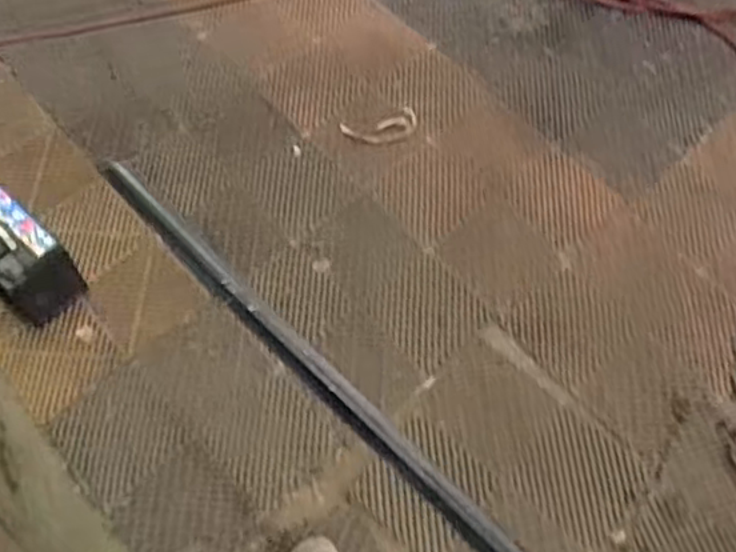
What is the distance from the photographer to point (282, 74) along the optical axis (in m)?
1.864

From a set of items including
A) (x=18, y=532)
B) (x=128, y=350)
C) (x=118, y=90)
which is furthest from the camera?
(x=118, y=90)

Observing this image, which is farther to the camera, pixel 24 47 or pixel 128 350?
pixel 24 47

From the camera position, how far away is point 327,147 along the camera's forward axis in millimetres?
1755

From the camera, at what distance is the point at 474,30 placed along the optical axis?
1884 mm

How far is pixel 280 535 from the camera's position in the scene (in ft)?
4.569

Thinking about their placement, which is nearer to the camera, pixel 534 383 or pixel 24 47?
pixel 534 383

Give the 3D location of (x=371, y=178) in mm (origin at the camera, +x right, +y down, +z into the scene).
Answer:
(7, -213, 1721)

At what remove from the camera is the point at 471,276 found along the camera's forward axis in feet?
5.344

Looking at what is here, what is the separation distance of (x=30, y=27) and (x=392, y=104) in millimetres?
901

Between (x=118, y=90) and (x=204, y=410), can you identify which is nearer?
(x=204, y=410)

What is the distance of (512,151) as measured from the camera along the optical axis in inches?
69.92

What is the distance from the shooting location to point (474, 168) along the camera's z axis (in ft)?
5.743

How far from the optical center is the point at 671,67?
1.855 metres

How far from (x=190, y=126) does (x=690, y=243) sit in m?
1.118

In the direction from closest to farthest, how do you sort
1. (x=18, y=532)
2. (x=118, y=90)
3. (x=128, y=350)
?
(x=18, y=532)
(x=128, y=350)
(x=118, y=90)

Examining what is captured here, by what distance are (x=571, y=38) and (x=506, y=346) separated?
808 mm

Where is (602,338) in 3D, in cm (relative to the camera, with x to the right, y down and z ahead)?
(45.8, 12.1, 156.8)

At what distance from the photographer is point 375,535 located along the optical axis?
1.389 m

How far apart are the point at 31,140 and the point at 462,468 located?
1.176 metres

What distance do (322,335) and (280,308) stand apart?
0.101m

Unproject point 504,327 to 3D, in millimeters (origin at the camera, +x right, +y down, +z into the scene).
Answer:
(269, 101, 1574)

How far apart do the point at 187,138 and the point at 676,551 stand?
128.3cm
